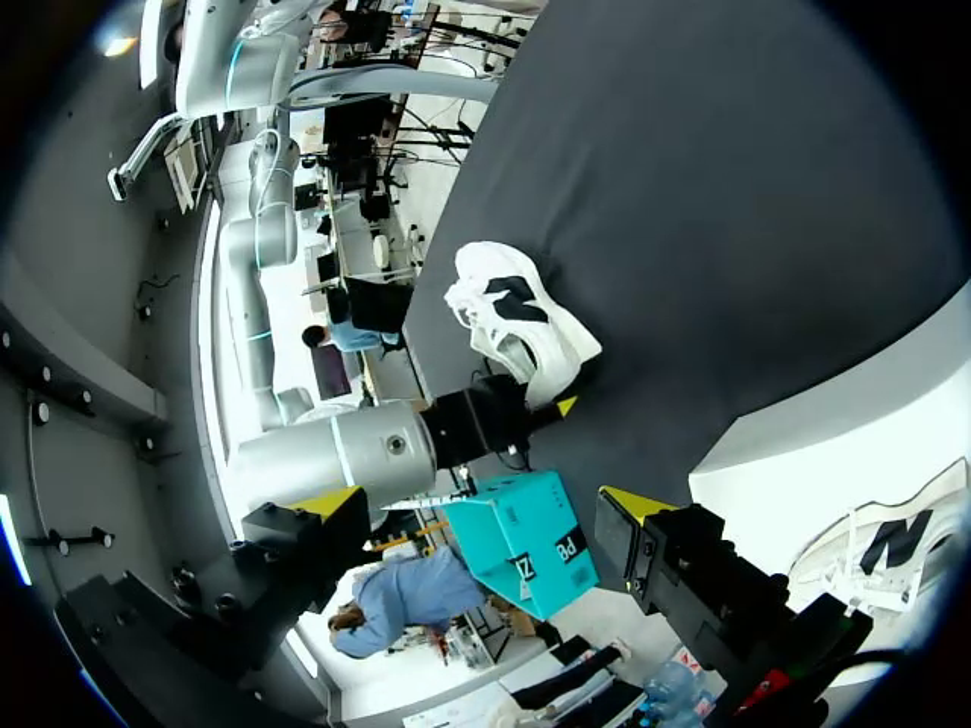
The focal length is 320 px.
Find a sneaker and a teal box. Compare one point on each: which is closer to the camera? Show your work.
Sneaker: pixel (501, 302), depth ≈ 41.3 cm
Teal box: pixel (518, 531), depth ≈ 53.4 cm
Comparison: 41.3 < 53.4
Closer to the camera: sneaker
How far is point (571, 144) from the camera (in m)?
0.37
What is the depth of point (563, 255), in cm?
45.6
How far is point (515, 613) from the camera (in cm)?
262.6
